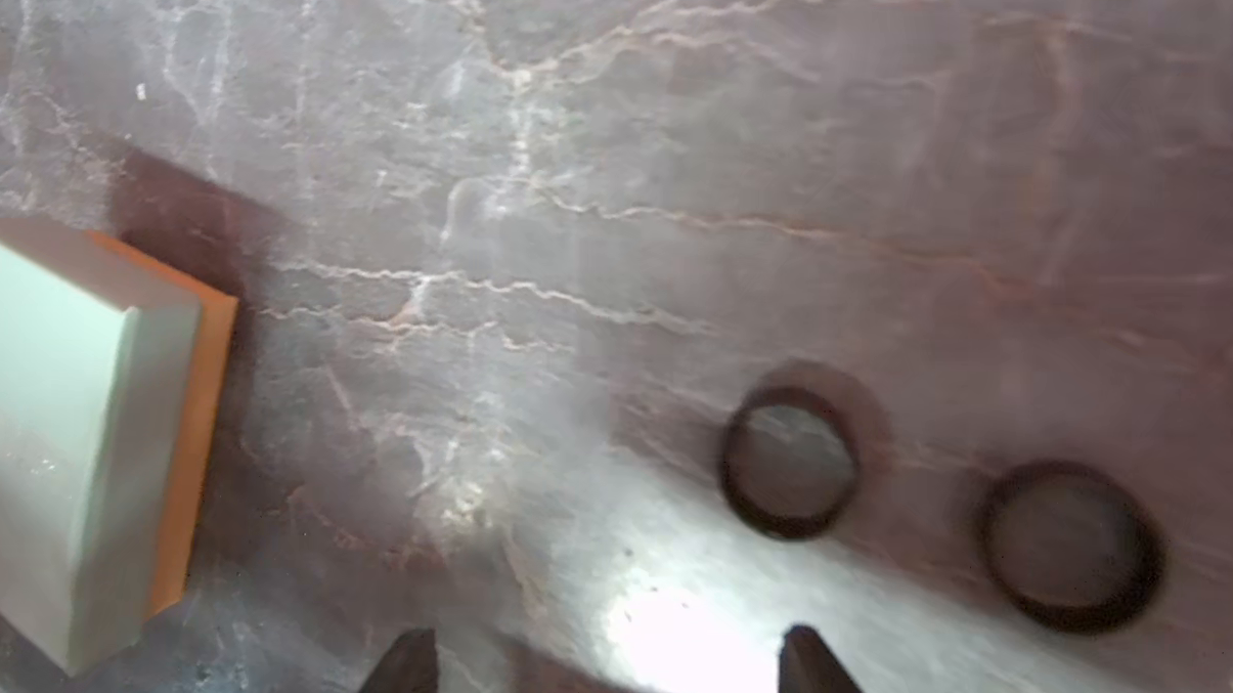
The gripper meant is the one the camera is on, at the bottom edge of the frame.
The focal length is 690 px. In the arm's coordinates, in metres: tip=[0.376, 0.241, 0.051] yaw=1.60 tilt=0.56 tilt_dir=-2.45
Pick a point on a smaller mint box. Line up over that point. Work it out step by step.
Smaller mint box: pixel (72, 427)
Spot straight below the gripper: (668, 568)
Gap right in the picture ~ -0.115 m
Gap up in the picture ~ 0.021 m
Picture right, in the arm's axes = (cos(yaw), sin(yaw)) = (cos(1.60), sin(1.60)) = (-0.029, 1.000)
Picture up, in the arm's axes = (-sin(yaw), cos(yaw)) = (-1.000, -0.029)
Move = gap right * picture right + gap up * picture up = -0.115 * (-0.029, 1.000) + 0.021 * (-1.000, -0.029) = (-0.018, -0.116) m
New position = tip + move = (0.376, 0.241) + (-0.018, -0.116) = (0.358, 0.125) m
Distance to move = sqrt((-0.018)**2 + (-0.116)**2) = 0.117 m
Lined up before moving (within 0.02 m)? 0.117 >= 0.02, so no
